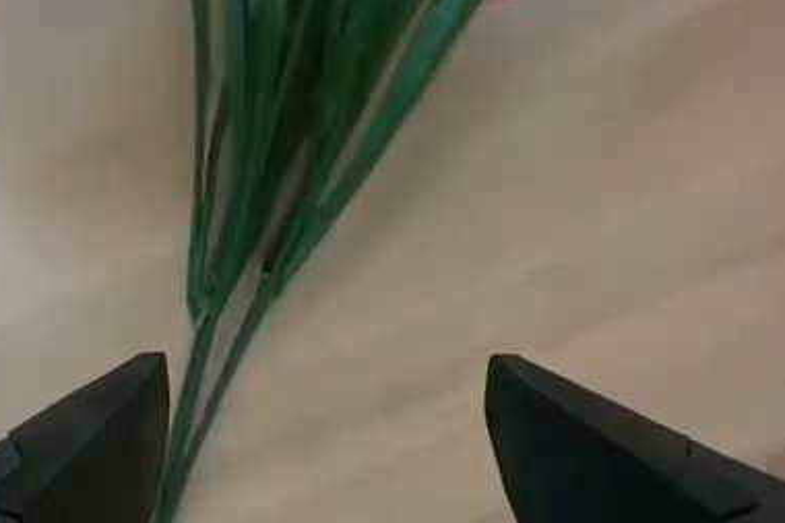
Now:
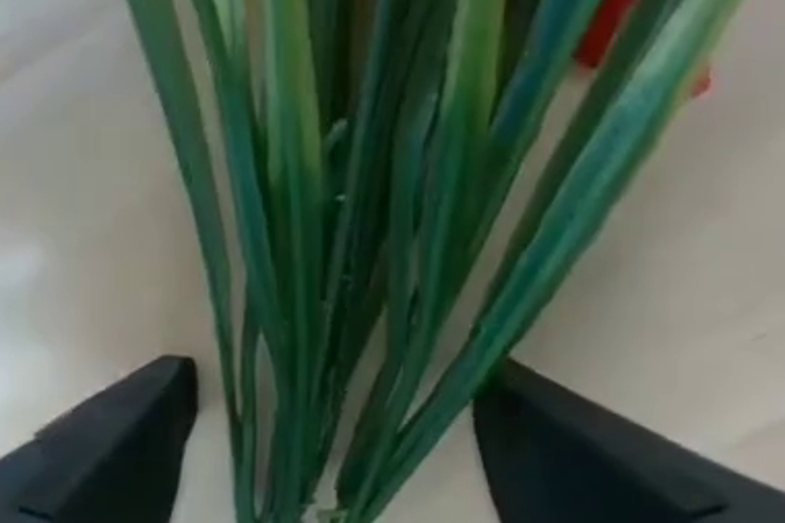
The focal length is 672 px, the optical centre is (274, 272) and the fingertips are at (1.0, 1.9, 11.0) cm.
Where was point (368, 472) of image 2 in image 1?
[288, 239]
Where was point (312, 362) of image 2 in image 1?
[259, 156]
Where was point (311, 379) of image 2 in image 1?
[257, 169]
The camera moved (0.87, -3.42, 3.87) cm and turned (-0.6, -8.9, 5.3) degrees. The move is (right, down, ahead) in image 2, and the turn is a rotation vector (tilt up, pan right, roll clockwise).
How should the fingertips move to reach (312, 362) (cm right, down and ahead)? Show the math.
Same point in image 1: (259, 156)
Lens distortion: small
Corrected for the turn = (259, 156) rotated by (0.6, 8.9, -5.3) degrees = (353, 145)
Disparity in y = 145 - 362 = -217 px
Pixels from centre = 145 - 272 = -127 px
Depth = (focal length · move down - pixels from centre · move ahead) / disparity = (672 · (-3.42) - (-127) · 3.87) / (-217) = (-2298.24 - (-491.49)) / (-217) = -1806.75 / (-217) = 8.3 cm
Right of the camera = (x - centre x) · depth / focal length = (312 - 274) · 8.3 / 672 = 0.5 cm
Down from the camera = (y - centre y) · depth / focal length = (362 - 272) · 8.3 / 672 = 1.1 cm
Offset = (right, down, depth) - fingertips = (0.5, 1.1, 8.3) - (1.0, 1.9, 11.0) = (-0.5, -0.8, -2.7) cm
Between the fingers? maybe
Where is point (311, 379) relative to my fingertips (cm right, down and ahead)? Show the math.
Same point in image 1: (257, 169)
Lens distortion: small
Corrected for the turn = (257, 169) rotated by (0.6, 8.9, -5.3) degrees = (352, 158)
Disparity in y = 158 - 379 = -221 px
Pixels from centre = 158 - 272 = -114 px
Depth = (focal length · move down - pixels from centre · move ahead) / disparity = (672 · (-3.42) - (-114) · 3.87) / (-221) = (-2298.24 - (-441.18)) / (-221) = -1857.06 / (-221) = 8.4 cm
Right of the camera = (x - centre x) · depth / focal length = (311 - 274) · 8.4 / 672 = 0.5 cm
Down from the camera = (y - centre y) · depth / focal length = (379 - 272) · 8.4 / 672 = 1.3 cm
Offset = (right, down, depth) - fingertips = (0.5, 1.3, 8.4) - (1.0, 1.9, 11.0) = (-0.5, -0.6, -2.6) cm
Between the fingers? maybe
